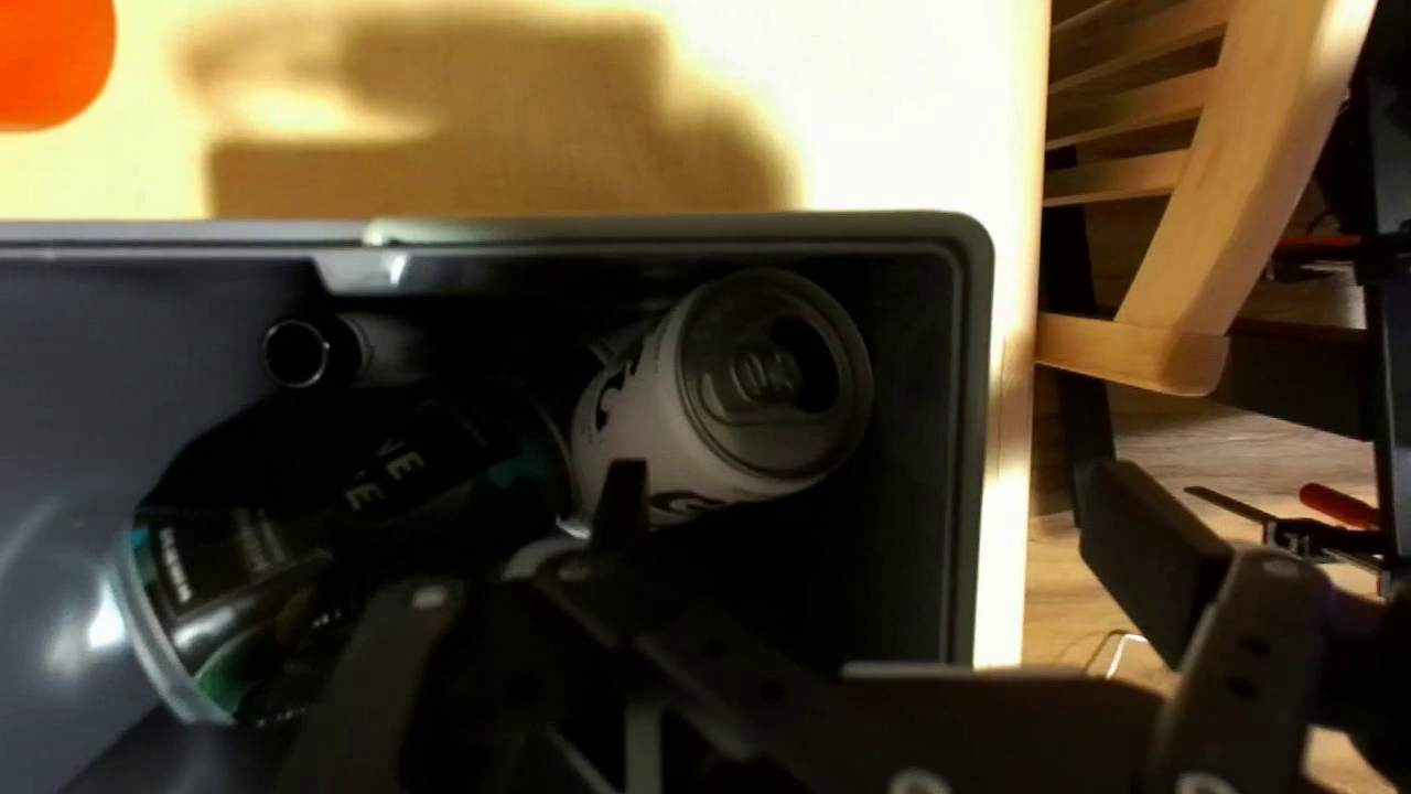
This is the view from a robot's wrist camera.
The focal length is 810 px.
Edge to edge, the white can spans 5.1 cm.
